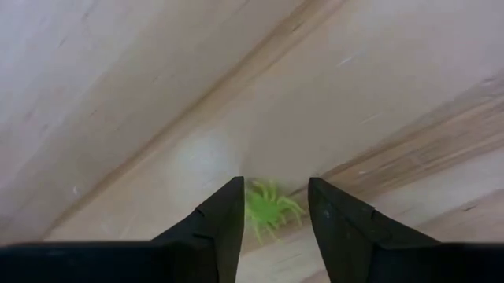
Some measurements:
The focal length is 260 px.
the lime green spider at [268, 211] in-plane fingertip correction - 0.2 inches to the left, 0.5 inches down
